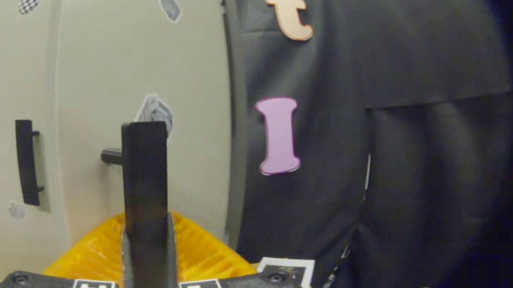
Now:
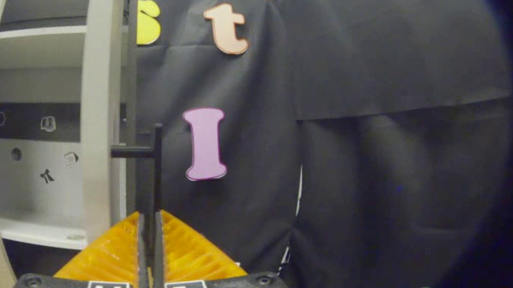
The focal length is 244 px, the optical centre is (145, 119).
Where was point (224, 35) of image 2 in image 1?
[288, 21]
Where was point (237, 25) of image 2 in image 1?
[299, 10]
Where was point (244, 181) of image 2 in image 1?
[315, 174]
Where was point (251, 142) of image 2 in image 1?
[323, 133]
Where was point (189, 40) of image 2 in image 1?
[254, 26]
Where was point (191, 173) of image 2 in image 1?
[265, 168]
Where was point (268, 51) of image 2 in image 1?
[332, 37]
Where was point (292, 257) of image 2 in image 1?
[351, 253]
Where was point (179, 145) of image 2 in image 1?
[252, 138]
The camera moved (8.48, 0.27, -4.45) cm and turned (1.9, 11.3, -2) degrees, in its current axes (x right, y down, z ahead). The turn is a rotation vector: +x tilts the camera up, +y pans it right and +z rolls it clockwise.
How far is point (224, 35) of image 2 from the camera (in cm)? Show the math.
Same point in image 1: (288, 21)
Lens distortion: too large to triangulate
Depth ≈ 89.6 cm
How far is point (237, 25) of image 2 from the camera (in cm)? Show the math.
Same point in image 1: (299, 10)
Lens distortion: too large to triangulate
Depth ≈ 91.6 cm
